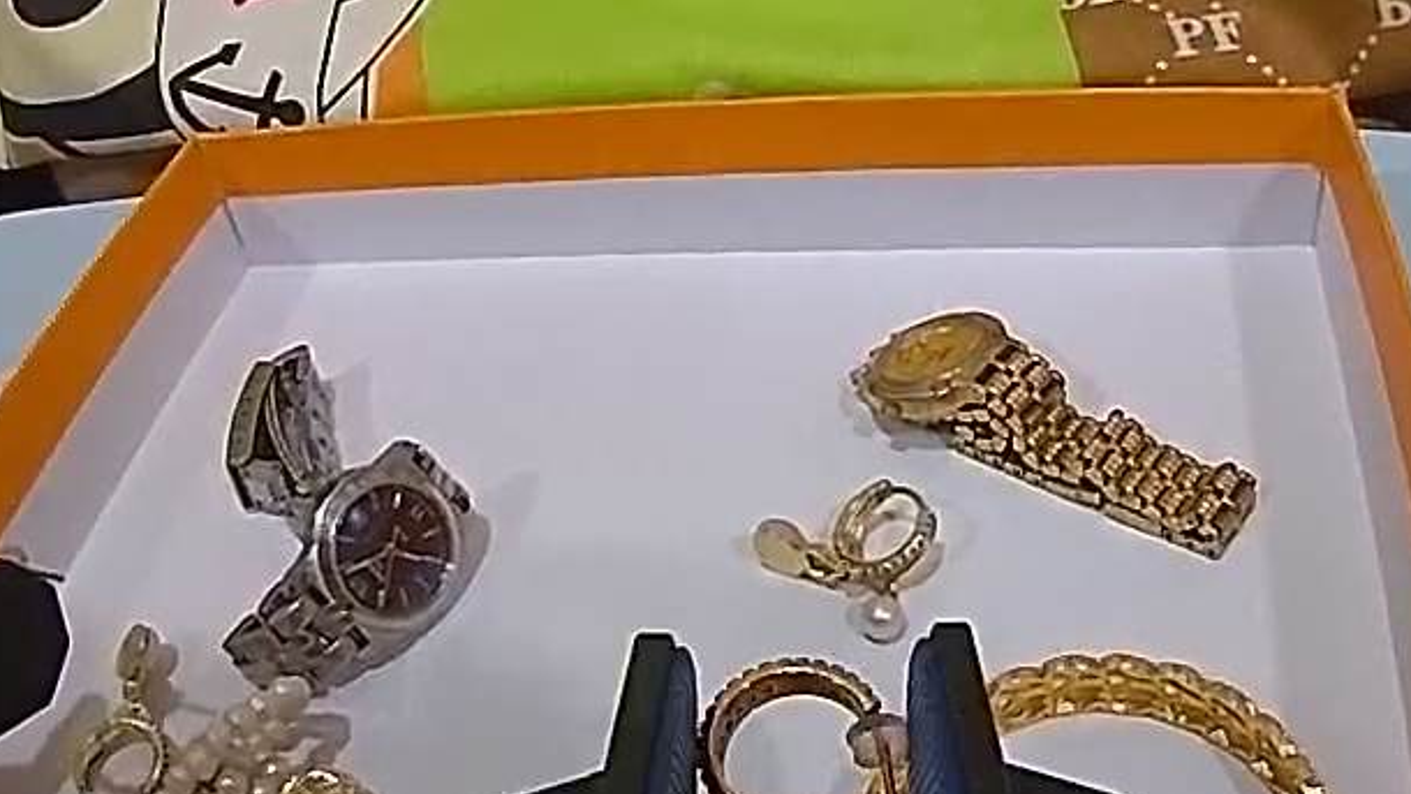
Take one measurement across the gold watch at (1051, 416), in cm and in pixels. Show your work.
Physical span ≈ 6.0 cm
Endpoints: (880, 344), (1255, 502)
Apparent span = √((1255 - 880)² + (502 - 344)²) = 407 px
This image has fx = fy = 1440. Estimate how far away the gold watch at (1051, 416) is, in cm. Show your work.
Distance = focal length · physical span / apparent span = 1440 · 6.0 / 407 = 21.2 cm
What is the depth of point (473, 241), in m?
0.254
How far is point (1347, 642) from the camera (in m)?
0.173
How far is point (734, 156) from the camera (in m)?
0.239
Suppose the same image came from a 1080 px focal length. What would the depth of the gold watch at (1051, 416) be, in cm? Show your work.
Distance = focal length · physical span / apparent span = 1080 · 6.0 / 407 = 15.9 cm
